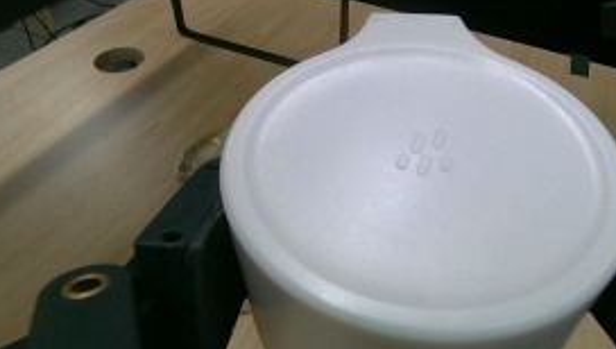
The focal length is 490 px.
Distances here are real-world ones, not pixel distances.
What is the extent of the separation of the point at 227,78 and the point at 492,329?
0.60 metres

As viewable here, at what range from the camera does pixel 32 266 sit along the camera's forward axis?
42.9 cm

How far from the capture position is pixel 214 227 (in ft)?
0.27

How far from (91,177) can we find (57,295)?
1.528 feet

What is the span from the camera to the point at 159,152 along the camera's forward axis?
532 millimetres

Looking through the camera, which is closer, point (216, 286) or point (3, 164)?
point (216, 286)

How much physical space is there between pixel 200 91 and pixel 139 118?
8.1 cm

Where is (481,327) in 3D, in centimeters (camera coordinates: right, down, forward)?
(2.2, 1.9, 6.1)

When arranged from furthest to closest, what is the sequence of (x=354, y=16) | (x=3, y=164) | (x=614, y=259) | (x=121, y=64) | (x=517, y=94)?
(x=354, y=16) → (x=121, y=64) → (x=3, y=164) → (x=517, y=94) → (x=614, y=259)

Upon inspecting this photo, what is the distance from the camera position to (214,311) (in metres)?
0.08

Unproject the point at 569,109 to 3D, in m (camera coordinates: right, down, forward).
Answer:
(0.048, -0.012, 0.086)

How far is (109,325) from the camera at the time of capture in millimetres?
66

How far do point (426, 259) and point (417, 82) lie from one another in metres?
0.04

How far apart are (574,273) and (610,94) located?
679mm

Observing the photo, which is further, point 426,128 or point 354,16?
point 354,16

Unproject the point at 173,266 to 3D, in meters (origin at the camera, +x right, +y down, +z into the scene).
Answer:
(-0.020, 0.014, 0.076)

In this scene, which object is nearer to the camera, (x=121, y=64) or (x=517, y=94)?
(x=517, y=94)

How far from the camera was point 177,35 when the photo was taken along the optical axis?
0.71 meters

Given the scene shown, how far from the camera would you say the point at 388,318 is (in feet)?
0.21

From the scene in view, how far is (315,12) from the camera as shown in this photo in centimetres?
77.4

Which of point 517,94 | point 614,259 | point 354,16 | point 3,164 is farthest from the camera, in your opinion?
point 354,16

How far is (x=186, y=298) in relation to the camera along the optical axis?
7.7 cm

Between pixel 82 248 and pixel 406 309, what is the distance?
43.3 cm
